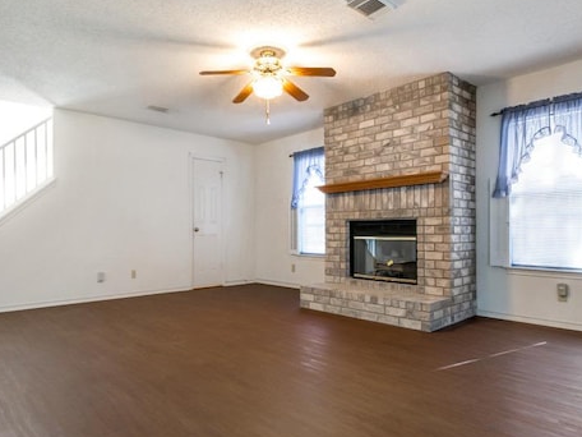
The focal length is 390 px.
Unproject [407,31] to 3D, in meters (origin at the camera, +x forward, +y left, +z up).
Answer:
(3.40, -0.97, 1.56)

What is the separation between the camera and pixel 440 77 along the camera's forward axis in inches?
173

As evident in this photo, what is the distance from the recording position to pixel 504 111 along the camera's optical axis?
4.54 meters

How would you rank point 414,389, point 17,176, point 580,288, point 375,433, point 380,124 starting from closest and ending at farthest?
point 375,433, point 414,389, point 580,288, point 380,124, point 17,176

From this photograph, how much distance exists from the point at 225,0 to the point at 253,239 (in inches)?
205

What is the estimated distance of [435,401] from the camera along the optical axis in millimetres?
2383

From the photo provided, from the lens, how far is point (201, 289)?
6652 millimetres

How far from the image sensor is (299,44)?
3.57 m

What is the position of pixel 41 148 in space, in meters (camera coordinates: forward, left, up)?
(5.57, 3.64, 1.01)

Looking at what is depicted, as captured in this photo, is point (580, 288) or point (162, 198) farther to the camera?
point (162, 198)

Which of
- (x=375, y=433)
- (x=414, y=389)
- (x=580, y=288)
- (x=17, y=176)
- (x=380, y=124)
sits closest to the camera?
(x=375, y=433)

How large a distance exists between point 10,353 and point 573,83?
586 cm

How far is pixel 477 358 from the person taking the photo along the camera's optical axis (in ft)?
10.5

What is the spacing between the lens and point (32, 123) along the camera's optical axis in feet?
20.4

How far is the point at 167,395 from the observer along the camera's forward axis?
241 cm

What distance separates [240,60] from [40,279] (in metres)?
3.87

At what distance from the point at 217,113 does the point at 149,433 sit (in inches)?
178

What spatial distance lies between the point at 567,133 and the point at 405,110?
1.61 m

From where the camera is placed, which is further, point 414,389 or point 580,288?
point 580,288

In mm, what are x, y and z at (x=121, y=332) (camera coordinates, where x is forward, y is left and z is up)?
(3850, 1712, -1155)

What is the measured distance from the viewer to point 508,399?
96.2 inches

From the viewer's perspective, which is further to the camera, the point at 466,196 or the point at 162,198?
the point at 162,198

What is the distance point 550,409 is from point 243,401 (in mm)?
1779
